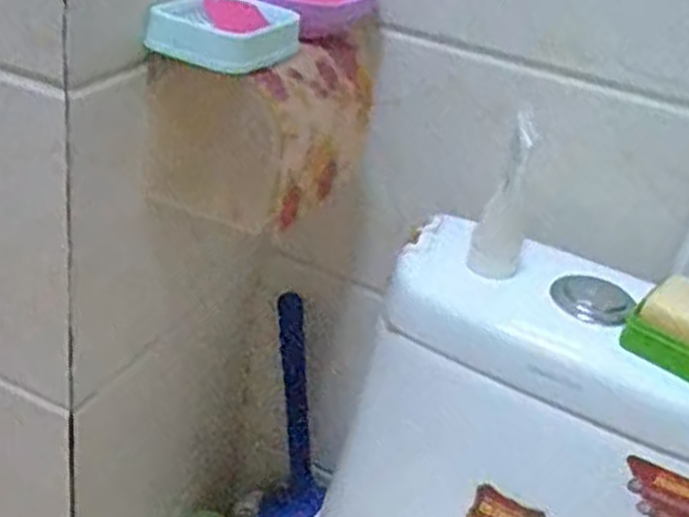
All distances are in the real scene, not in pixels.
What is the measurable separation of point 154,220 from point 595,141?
426 mm

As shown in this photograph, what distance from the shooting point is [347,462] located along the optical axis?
0.865 metres

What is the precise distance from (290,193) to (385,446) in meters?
0.305

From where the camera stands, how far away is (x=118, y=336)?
0.789 meters

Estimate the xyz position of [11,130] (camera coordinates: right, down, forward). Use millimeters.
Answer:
(-255, -98, 622)

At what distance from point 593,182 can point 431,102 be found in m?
0.183

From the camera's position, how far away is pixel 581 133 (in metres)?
0.828

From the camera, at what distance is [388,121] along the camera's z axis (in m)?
0.908

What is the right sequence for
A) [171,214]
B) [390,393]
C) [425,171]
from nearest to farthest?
[171,214]
[390,393]
[425,171]

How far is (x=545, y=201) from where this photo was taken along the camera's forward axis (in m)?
0.858

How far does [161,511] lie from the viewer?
1.031 m

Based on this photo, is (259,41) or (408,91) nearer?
(259,41)

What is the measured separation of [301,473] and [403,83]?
0.547m

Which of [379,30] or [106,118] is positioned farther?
[379,30]

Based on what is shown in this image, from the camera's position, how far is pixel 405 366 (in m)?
0.805

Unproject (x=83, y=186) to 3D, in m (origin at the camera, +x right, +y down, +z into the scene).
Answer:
(-0.209, -0.058, 0.655)

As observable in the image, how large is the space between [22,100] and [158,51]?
10.8 cm

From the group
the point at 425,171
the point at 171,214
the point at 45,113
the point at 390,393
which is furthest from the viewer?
the point at 425,171

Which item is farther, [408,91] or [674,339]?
[408,91]

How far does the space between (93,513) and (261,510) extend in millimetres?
267

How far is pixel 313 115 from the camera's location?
0.705 m

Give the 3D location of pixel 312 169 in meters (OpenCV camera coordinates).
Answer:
(-0.028, -0.076, 0.710)

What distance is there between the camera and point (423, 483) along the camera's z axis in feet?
2.804
